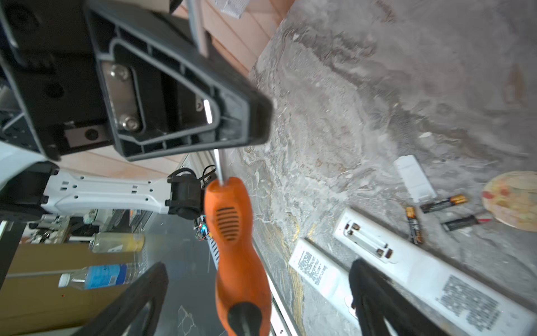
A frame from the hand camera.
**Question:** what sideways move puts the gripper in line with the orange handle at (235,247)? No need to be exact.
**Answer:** left: 9 mm

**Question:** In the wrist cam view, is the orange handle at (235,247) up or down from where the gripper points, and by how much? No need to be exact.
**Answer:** up: 15 mm

